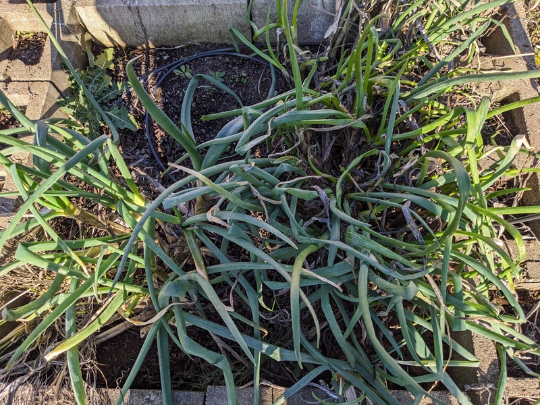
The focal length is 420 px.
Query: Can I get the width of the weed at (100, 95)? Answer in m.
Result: Roughly 0.200 m.
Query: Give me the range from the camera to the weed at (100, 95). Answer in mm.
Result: Roughly 1056 mm.
